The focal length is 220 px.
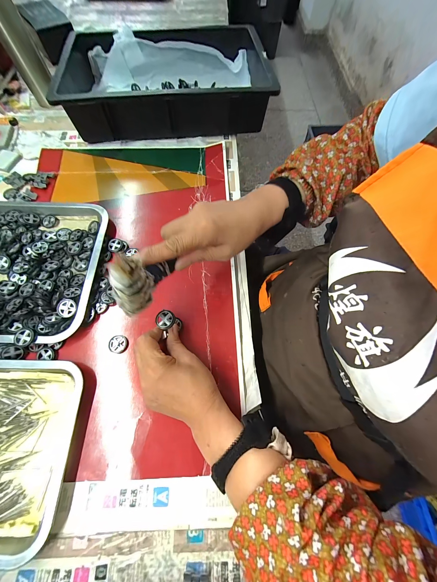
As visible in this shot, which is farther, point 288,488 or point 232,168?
point 232,168

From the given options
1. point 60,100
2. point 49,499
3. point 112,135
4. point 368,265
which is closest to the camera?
point 368,265

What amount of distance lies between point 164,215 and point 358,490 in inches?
18.41

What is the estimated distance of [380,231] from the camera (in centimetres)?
19.9

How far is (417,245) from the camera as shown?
17.2 cm

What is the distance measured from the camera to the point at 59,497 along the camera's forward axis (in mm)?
270

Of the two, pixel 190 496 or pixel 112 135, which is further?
pixel 112 135

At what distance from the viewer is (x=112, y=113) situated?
0.43m

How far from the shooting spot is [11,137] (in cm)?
49.6

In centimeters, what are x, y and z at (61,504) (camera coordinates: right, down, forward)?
(-19.3, 26.3, 26.8)

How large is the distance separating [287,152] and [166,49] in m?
1.12

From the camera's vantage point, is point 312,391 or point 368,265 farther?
point 312,391

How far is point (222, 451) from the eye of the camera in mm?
222

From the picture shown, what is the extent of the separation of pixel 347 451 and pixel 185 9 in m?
1.17

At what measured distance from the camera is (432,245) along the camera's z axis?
163 mm

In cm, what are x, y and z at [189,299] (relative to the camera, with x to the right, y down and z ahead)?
(-4.9, 1.4, 37.1)

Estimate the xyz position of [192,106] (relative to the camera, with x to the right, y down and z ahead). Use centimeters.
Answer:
(-5.1, -36.0, 42.6)

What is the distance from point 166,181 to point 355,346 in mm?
453

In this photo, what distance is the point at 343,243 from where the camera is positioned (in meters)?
0.23

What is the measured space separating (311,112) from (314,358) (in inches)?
74.97

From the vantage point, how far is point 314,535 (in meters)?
0.16

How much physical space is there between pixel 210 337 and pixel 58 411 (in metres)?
0.23

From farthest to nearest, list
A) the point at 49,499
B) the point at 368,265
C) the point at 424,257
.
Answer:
the point at 49,499 > the point at 368,265 > the point at 424,257
